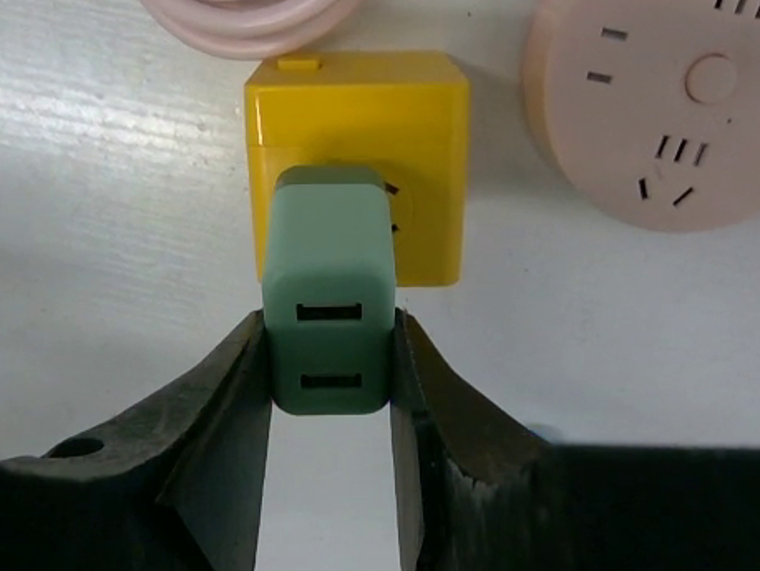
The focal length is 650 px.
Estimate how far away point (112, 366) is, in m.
0.27
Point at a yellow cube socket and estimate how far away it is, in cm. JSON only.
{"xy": [384, 110], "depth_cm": 16.4}
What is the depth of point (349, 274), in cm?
12.6
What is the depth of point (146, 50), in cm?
21.5
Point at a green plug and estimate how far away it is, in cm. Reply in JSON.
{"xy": [329, 283], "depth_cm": 12.7}
